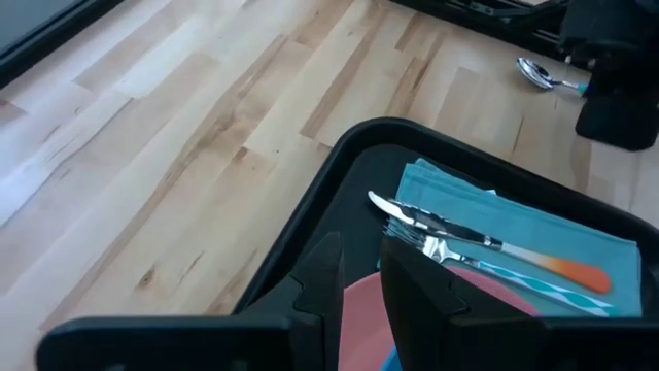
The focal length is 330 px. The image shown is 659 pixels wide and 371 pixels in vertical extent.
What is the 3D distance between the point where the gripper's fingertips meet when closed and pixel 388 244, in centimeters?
1.3

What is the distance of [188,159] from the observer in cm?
34.6

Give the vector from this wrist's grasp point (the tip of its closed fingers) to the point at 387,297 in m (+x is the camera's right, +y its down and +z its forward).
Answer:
(0.005, 0.011, -0.017)

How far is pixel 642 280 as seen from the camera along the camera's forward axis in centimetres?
31.1

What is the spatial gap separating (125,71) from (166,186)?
0.564 ft

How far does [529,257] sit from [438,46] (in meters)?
0.30

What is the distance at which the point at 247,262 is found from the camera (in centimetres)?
30.2

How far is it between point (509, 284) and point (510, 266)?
0.058 feet

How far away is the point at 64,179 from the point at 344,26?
0.38m

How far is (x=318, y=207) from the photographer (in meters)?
0.32

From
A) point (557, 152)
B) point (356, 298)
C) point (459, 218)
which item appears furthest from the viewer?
point (557, 152)

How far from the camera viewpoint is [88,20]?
436mm

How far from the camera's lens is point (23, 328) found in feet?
0.87

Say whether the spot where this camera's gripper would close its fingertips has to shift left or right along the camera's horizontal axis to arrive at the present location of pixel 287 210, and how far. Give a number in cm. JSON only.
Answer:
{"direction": "left", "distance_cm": 5.4}

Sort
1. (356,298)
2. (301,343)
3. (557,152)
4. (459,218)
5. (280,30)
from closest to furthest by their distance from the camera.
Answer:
(301,343)
(356,298)
(459,218)
(557,152)
(280,30)

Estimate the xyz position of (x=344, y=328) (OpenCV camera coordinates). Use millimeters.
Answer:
(10, 113, 270)

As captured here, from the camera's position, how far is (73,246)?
0.30 meters

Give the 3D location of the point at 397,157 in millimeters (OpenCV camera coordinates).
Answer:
(71, -34, 362)

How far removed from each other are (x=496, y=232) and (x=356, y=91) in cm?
22.4

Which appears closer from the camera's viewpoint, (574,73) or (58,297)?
(58,297)

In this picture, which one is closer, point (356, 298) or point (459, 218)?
point (356, 298)

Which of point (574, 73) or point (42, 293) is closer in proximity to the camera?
point (42, 293)

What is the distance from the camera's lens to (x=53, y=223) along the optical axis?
0.30 m

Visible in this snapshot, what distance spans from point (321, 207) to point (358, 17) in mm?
309

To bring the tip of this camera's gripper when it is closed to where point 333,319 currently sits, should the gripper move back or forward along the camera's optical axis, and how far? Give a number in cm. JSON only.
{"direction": "back", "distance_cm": 4.4}

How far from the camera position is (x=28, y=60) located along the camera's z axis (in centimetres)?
39.3

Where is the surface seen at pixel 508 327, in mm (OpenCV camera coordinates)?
(22, 17, 41)
